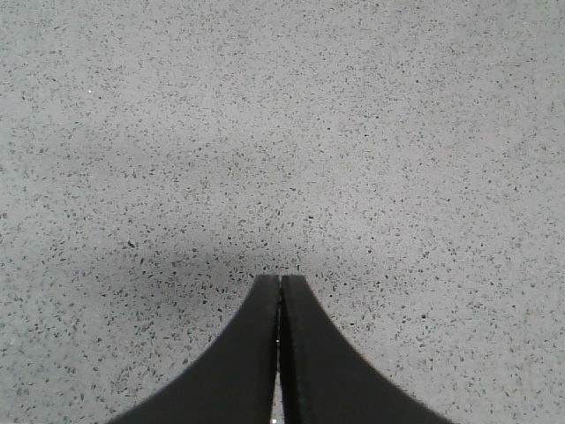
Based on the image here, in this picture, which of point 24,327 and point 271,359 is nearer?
point 271,359

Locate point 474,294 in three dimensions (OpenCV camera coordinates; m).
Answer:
(0.126, 0.060, 0.283)

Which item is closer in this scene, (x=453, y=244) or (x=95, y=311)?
(x=95, y=311)

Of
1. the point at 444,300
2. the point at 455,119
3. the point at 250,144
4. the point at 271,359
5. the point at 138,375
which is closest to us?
the point at 271,359

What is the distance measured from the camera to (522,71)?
36.8 centimetres

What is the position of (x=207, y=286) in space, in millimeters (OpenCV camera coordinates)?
(-44, 53, 270)

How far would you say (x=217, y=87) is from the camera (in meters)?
0.334

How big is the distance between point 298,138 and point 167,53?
0.126 m

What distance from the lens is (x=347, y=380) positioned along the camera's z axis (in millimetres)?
68

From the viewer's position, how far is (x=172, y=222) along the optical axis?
11.21 inches

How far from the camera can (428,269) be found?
28.7 cm

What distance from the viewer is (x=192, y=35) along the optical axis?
35.3 cm

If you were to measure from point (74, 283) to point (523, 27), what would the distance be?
41.6 centimetres

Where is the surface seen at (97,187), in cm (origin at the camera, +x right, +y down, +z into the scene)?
(-12.1, -0.9, 29.1)

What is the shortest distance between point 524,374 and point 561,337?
1.42 inches

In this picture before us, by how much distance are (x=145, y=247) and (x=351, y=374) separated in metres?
0.228

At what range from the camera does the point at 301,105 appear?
334 mm

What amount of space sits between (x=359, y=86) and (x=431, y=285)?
16.3cm

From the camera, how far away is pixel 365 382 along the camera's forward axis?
0.068 meters

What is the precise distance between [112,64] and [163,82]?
42 millimetres

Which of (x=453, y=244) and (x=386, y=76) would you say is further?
(x=386, y=76)

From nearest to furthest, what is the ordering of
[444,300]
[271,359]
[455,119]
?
[271,359]
[444,300]
[455,119]

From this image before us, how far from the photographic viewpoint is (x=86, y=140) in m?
0.305
